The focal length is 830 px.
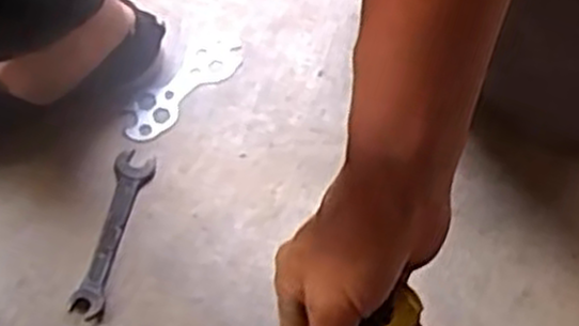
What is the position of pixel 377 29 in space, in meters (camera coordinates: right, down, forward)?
(0.039, -0.060, 0.367)

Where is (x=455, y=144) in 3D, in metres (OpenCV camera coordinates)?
(0.080, -0.009, 0.396)

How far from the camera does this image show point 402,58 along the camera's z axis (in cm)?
36.8

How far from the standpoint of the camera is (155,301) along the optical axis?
644 mm

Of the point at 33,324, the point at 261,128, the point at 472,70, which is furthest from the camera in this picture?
the point at 261,128

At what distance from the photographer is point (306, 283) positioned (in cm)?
41.1

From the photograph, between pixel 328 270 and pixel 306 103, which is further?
pixel 306 103

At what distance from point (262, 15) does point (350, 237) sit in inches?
16.35

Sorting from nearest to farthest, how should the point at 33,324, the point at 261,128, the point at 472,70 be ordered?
1. the point at 472,70
2. the point at 33,324
3. the point at 261,128

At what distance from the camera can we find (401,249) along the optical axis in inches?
15.69

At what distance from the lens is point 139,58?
704 millimetres

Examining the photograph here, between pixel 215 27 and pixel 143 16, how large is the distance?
0.079m

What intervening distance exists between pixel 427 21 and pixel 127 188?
38.7 centimetres

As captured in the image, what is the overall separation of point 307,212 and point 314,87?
11.8 cm

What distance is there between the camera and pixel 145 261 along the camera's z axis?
65.9 centimetres

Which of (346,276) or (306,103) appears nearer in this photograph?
(346,276)

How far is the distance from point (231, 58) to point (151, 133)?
3.82 inches

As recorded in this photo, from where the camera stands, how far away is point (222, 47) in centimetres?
74.6

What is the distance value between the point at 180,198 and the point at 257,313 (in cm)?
11.9

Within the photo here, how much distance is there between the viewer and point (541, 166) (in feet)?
2.250

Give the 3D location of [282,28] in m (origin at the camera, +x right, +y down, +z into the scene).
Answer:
(-0.006, -0.123, 0.755)

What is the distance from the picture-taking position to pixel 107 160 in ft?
2.299
